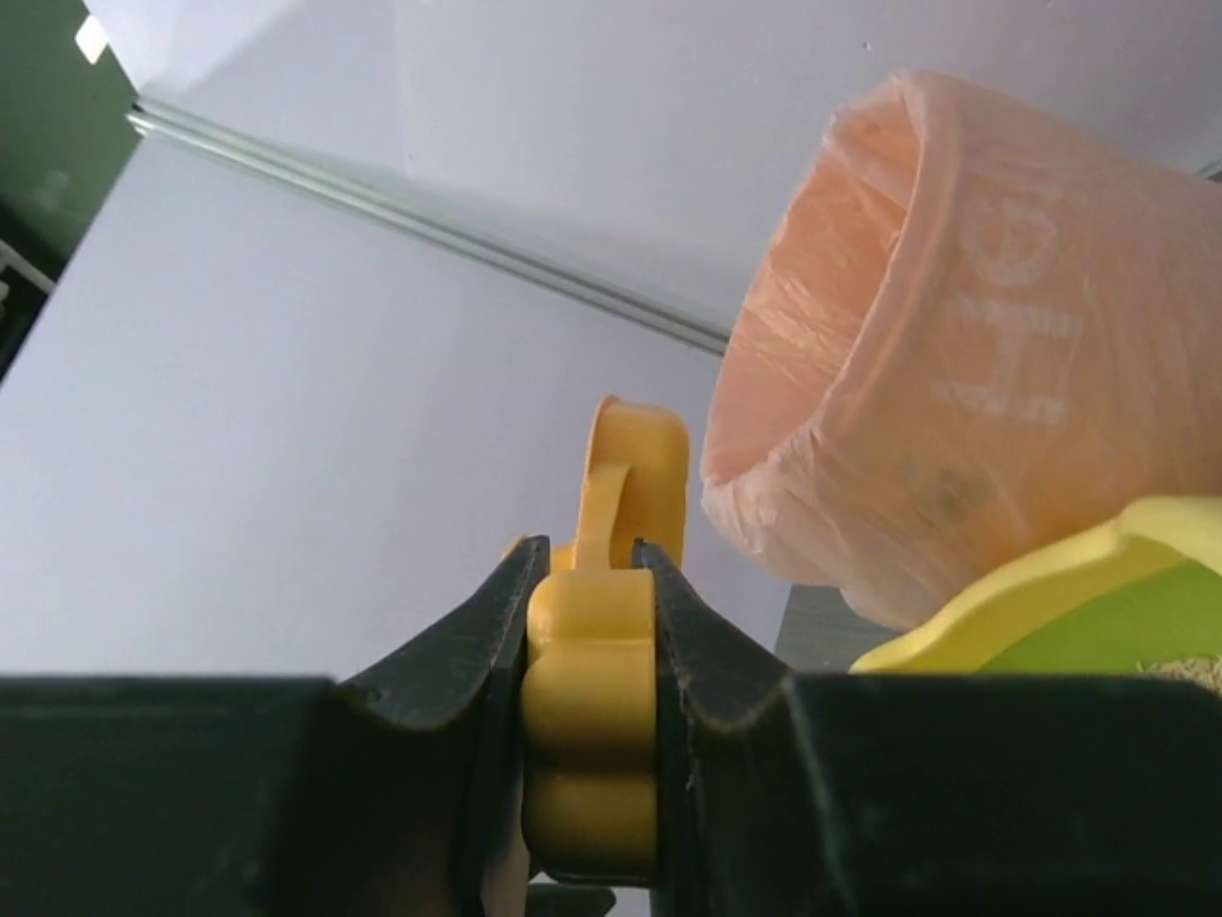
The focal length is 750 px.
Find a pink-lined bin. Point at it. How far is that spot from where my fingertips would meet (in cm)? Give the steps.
Where the fingertips would meet: pixel (589, 557), depth ≈ 14.9 cm
Pink-lined bin: pixel (955, 344), depth ≈ 29.8 cm
Forward = object depth − fingertip depth = 29.8 − 14.9 = 14.9 cm
Right of the fingertips ≈ 14.4 cm
Down from the fingertips ≈ -6.7 cm
Straight-line distance = √(forward² + right² + down²) = √(14.9² + 14.4² + (-6.7)²) = 21.8 cm
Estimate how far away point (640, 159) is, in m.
0.712
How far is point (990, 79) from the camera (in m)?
0.499
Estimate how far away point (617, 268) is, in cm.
92.4
